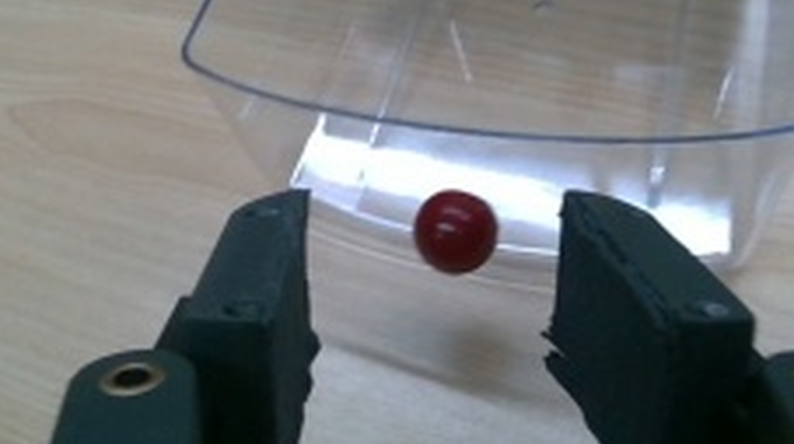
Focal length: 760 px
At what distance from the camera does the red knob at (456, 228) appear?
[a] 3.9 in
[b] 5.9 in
[b] 5.9 in
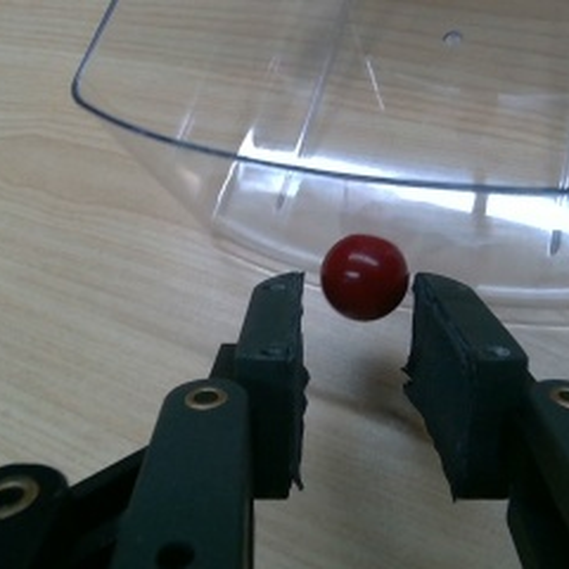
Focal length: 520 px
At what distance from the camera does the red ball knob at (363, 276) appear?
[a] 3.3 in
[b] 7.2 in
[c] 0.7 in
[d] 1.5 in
[a] 3.3 in
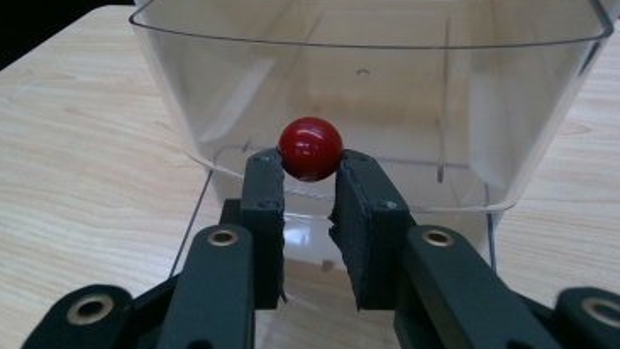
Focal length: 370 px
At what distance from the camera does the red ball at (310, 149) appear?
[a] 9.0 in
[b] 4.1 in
[b] 4.1 in
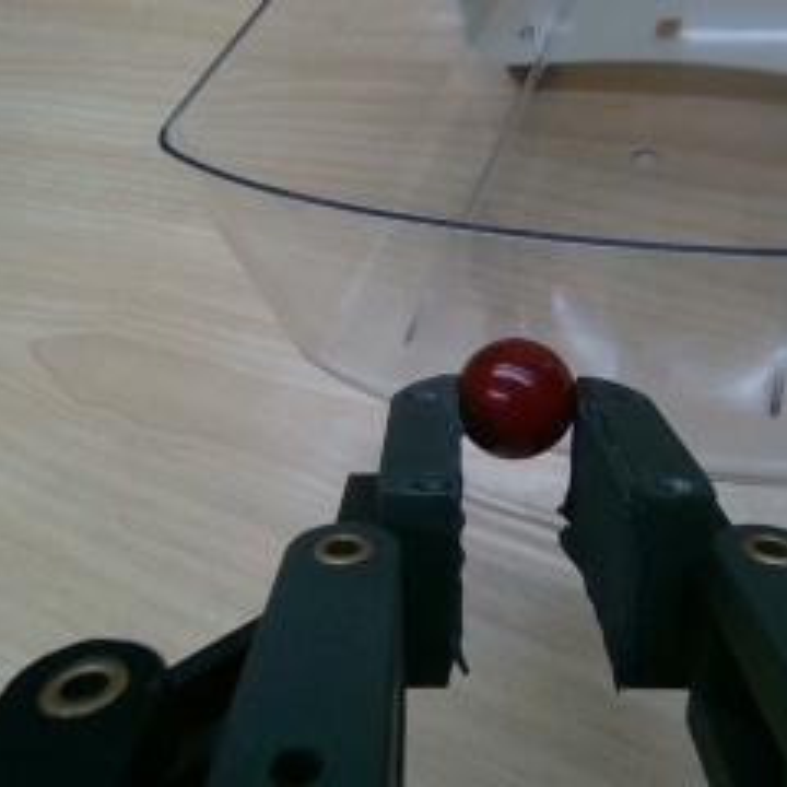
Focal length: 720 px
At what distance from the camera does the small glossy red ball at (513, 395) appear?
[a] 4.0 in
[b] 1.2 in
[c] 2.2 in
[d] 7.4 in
[a] 4.0 in
